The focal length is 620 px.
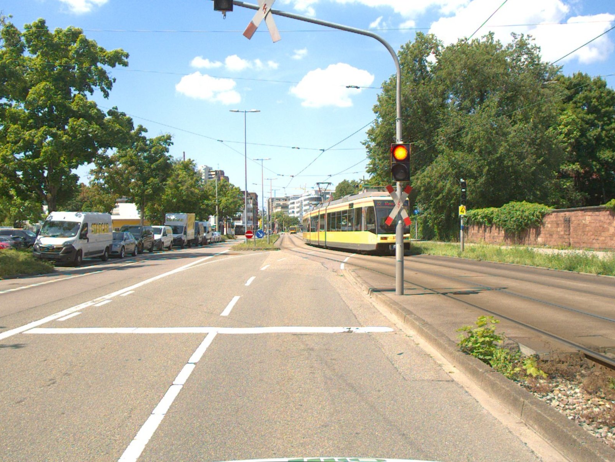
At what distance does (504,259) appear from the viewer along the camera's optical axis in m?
23.7

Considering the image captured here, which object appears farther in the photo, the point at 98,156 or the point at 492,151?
the point at 492,151

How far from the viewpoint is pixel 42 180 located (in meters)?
34.9

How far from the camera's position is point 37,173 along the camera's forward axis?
31.9m

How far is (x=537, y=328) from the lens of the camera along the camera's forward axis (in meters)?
8.66

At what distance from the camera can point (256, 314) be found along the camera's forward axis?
1117 cm

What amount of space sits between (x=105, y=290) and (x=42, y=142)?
1751 centimetres

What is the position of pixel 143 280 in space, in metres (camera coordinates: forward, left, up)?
(18.85, 4.98, -1.42)

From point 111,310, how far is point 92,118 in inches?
973

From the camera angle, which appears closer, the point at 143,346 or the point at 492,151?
the point at 143,346

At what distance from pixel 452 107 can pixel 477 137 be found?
4.80 m

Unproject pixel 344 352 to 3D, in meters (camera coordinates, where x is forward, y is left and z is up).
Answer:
(7.68, -0.46, -1.43)

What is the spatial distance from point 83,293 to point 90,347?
777 cm

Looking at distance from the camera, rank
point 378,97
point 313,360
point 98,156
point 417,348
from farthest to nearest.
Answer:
point 378,97, point 98,156, point 417,348, point 313,360

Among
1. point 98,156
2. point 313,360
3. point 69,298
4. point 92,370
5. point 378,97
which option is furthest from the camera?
point 378,97

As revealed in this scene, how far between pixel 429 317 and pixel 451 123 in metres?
46.1

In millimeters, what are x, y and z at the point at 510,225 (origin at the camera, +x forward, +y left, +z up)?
(39156, -12770, 350)

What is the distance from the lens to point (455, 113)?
52163 millimetres

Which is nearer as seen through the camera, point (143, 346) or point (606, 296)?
point (143, 346)

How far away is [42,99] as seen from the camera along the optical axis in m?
30.9

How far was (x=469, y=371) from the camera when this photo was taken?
22.0 ft

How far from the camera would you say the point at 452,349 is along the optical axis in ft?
24.1

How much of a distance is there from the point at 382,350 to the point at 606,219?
2442 centimetres
